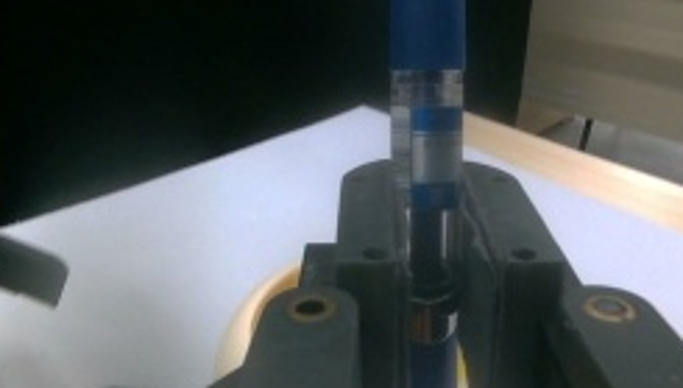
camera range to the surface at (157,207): 47.6 centimetres
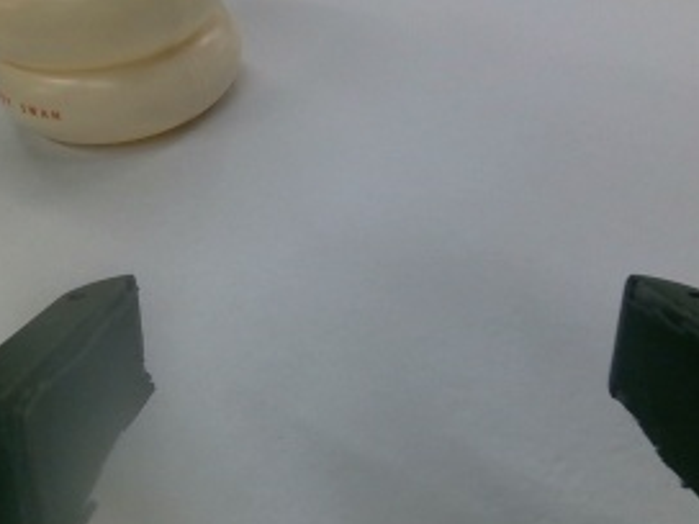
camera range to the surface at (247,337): 15.6 centimetres
